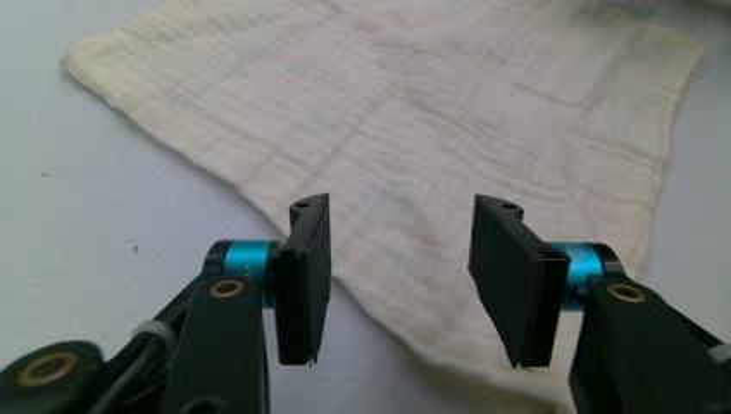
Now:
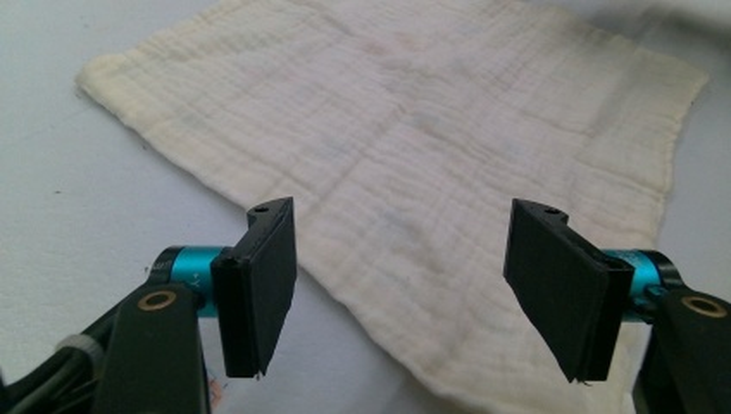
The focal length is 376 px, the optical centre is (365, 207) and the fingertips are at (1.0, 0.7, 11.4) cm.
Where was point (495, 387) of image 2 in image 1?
[490, 354]
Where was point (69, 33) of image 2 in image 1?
[52, 16]
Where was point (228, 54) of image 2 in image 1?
[216, 34]
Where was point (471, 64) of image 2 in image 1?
[464, 39]
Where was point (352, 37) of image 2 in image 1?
[343, 15]
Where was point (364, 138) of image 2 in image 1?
[356, 115]
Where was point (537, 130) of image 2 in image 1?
[532, 103]
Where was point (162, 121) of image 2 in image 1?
[150, 102]
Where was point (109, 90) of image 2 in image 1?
[95, 72]
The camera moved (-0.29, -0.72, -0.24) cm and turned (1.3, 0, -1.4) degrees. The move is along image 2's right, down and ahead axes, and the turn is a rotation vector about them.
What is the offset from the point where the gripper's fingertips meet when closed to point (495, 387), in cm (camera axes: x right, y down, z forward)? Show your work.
In image 1: (490, 354)
Lens distortion: small
With the camera's turn undone = (490, 354) rotated by (-1.3, 0, 1.4) degrees = (487, 367)
Disparity in y = 367 - 387 = -20 px
Pixels from centre = 367 - 207 = 160 px
Depth = (focal length · move down - pixels from centre · move ahead) / disparity = (376 · (-0.72) - 160 · (-0.24)) / (-20) = (-270.72 - (-38.4)) / (-20) = -232.32 / (-20) = 11.6 cm
Right of the camera = (x - centre x) · depth / focal length = (495 - 365) · 11.6 / 376 = 4.0 cm
Down from the camera = (y - centre y) · depth / focal length = (387 - 207) · 11.6 / 376 = 5.6 cm
Offset = (right, down, depth) - fingertips = (4.0, 5.6, 11.6) - (1.0, 0.7, 11.4) = (3.0, 4.9, 0.2) cm
Would the fingertips close on that exact spot? no
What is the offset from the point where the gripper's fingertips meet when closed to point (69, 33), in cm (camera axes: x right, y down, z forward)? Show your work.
In image 1: (52, 16)
Lens distortion: small
With the camera's turn undone = (52, 16) rotated by (-1.3, 0, 1.4) degrees = (60, 19)
Disparity in y = 19 - 33 = -14 px
Pixels from centre = 19 - 207 = -188 px
Depth = (focal length · move down - pixels from centre · move ahead) / disparity = (376 · (-0.72) - (-188) · (-0.24)) / (-14) = (-270.72 - 45.12) / (-14) = -315.84 / (-14) = 22.6 cm
Right of the camera ≈ -18.0 cm
Down from the camera ≈ -10.6 cm
Offset = (right, down, depth) - fingertips = (-18.0, -10.6, 22.6) - (1.0, 0.7, 11.4) = (-19.0, -11.3, 11.2) cm
Would the fingertips close on that exact spot? no
